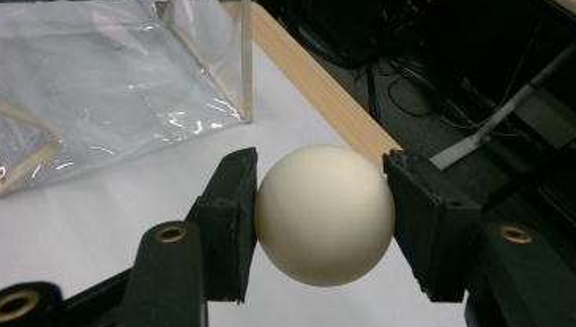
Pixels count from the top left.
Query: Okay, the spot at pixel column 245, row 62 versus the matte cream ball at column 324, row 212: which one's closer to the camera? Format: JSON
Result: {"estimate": "matte cream ball at column 324, row 212"}
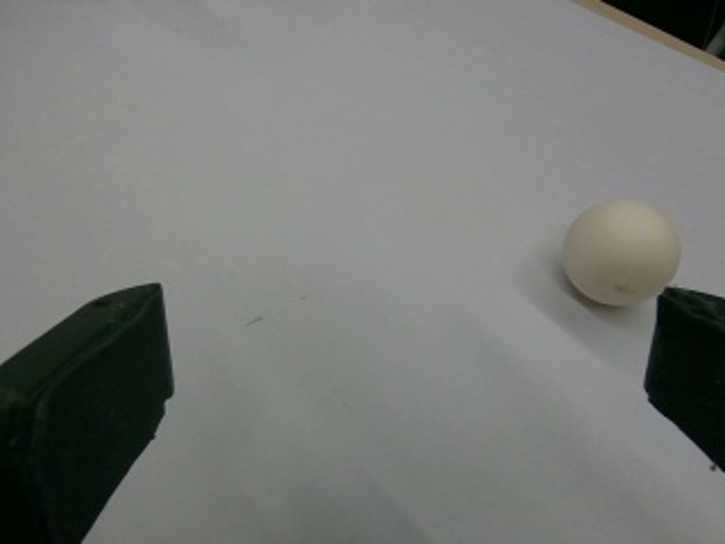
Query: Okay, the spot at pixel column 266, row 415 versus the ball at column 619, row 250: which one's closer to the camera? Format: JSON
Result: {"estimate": "spot at pixel column 266, row 415"}
